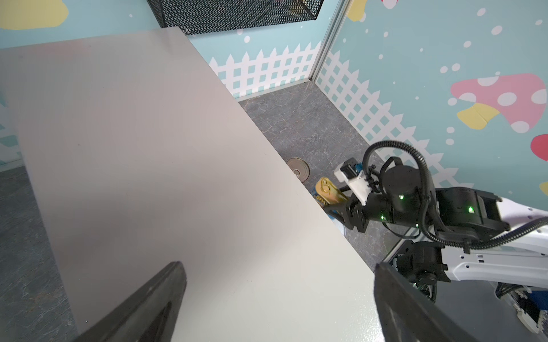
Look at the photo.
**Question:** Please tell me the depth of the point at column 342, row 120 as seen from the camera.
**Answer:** Roughly 0.846 m

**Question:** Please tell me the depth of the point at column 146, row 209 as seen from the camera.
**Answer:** Roughly 0.174 m

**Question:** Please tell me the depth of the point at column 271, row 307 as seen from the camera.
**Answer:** Roughly 0.161 m

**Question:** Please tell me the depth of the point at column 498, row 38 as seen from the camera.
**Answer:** Roughly 0.471 m

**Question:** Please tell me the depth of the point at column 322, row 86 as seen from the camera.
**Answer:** Roughly 0.959 m

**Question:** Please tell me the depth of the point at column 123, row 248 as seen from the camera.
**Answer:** Roughly 0.156 m

